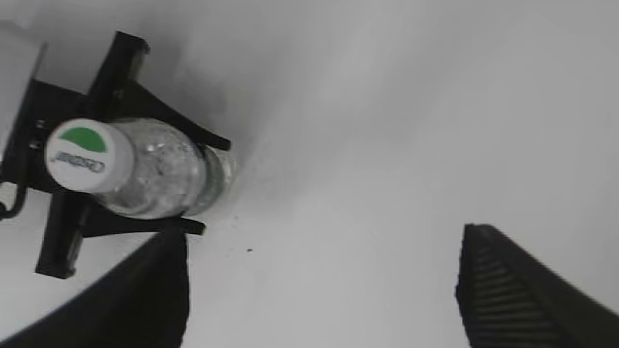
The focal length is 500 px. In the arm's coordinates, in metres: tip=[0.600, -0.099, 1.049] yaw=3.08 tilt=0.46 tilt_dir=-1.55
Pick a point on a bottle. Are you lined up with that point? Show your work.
Bottle: pixel (169, 171)
Spot straight below the gripper: (333, 202)
Gap right in the image ~ -0.085 m
Gap up in the image ~ 0.024 m
Image right, in the arm's axes = (cos(yaw), sin(yaw)) = (cos(3.08), sin(3.08)) = (-0.998, 0.062)
Image up, in the arm's axes = (-sin(yaw), cos(yaw)) = (-0.062, -0.998)
Move = gap right * image right + gap up * image up = -0.085 * (-0.998, 0.062) + 0.024 * (-0.062, -0.998) = (0.083, -0.029) m
Target = tip + move = (0.600, -0.099) + (0.083, -0.029) = (0.683, -0.128) m
Distance to move = sqrt(0.083**2 + (-0.029)**2) = 0.088 m
Lined up (within 0.02 m)? 0.088 >= 0.02, so no
